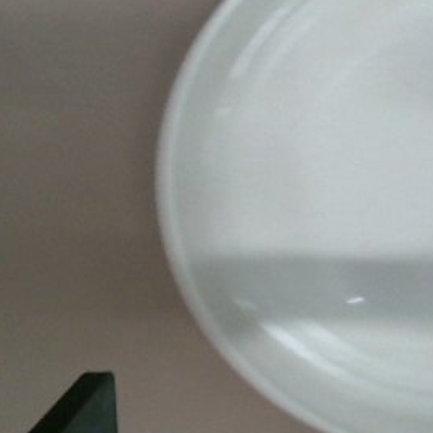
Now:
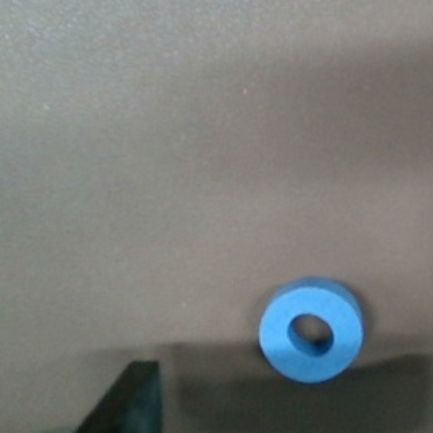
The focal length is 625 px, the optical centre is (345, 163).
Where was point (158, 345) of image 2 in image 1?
out of view
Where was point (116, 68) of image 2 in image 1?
out of view
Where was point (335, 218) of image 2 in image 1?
out of view
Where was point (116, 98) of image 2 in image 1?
out of view
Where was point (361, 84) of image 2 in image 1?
out of view
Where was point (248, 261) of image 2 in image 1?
out of view
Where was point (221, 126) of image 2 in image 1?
out of view
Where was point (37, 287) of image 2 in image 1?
out of view
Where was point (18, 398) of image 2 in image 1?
out of view
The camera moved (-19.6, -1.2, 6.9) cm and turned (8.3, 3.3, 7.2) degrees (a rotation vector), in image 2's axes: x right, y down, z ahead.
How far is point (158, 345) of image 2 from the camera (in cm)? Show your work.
Same point in image 1: out of view, so can't triangulate
Depth ≈ 16.0 cm
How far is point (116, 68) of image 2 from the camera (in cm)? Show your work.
Same point in image 1: out of view, so can't triangulate
Depth ≈ 14.7 cm
